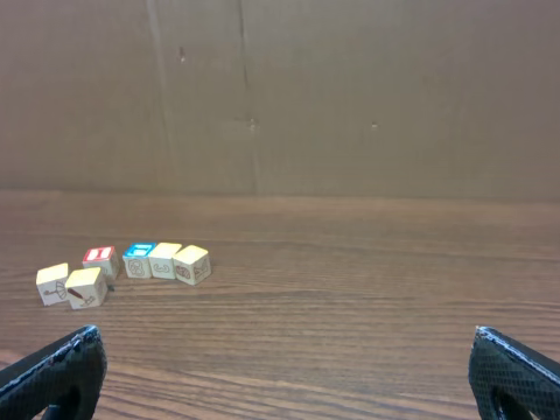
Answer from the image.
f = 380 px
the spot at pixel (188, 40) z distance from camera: 570 mm
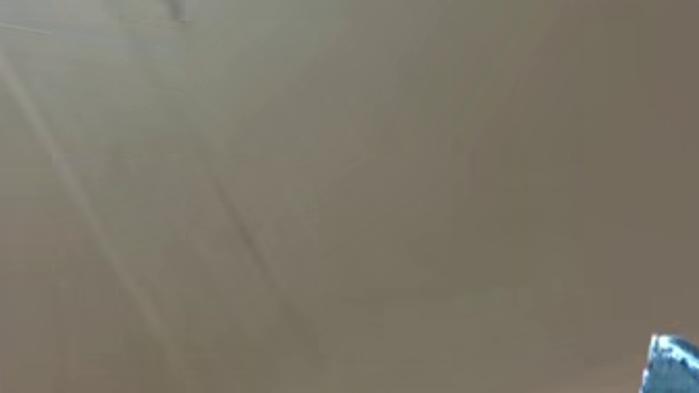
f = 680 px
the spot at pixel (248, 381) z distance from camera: 738 mm
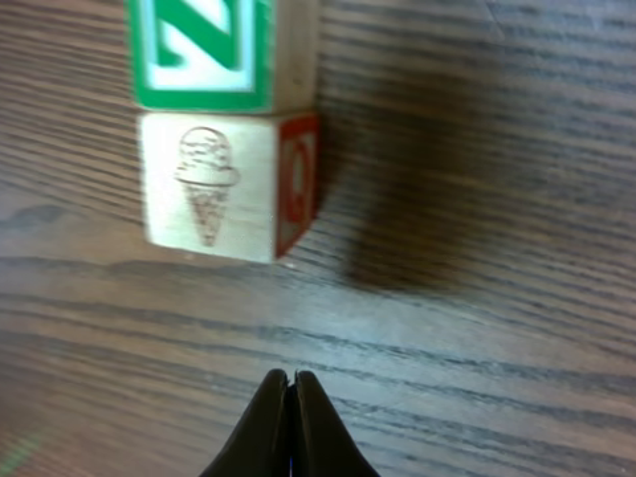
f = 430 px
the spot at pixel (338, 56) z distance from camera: 100 mm
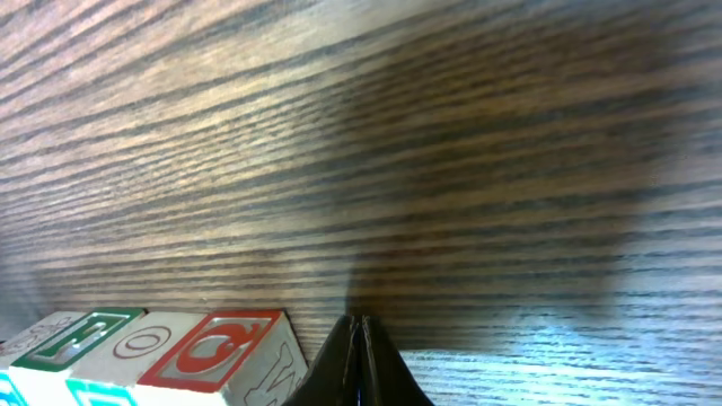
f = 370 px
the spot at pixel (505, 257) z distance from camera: 76 mm
